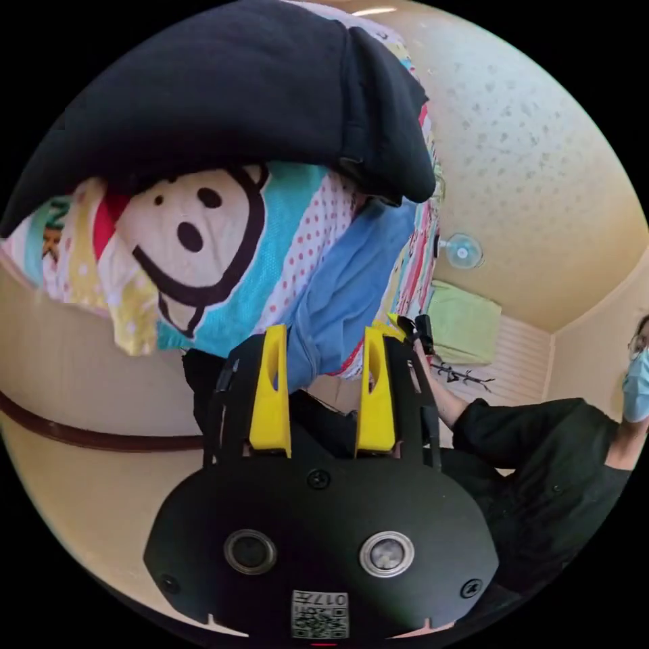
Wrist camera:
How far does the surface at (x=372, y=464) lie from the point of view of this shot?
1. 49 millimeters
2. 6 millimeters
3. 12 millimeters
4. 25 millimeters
1. 49 millimeters
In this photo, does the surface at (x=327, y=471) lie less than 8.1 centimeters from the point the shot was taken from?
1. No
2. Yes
2. Yes
